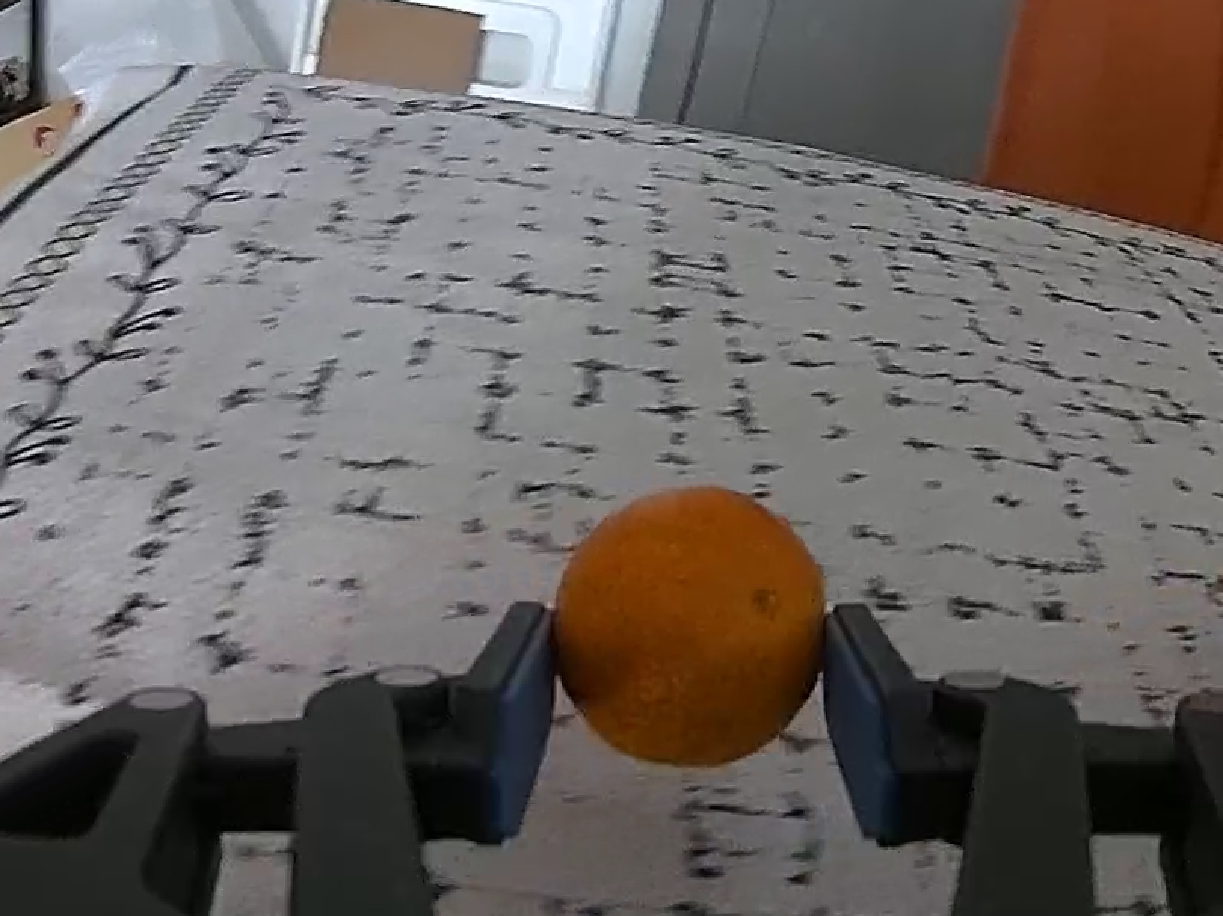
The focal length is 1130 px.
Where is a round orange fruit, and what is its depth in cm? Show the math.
Pixel: (693, 598)
Endpoints: (689, 489), (689, 765)
Size in the image = 765 - 489 = 276 px
True size ≈ 3.7 cm
Distance from the camera = focal length × true size / size in the image = 1130 × 3.7 / 276 = 15.1 cm
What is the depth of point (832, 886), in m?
0.179
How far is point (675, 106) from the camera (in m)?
1.692
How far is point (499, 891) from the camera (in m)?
0.164
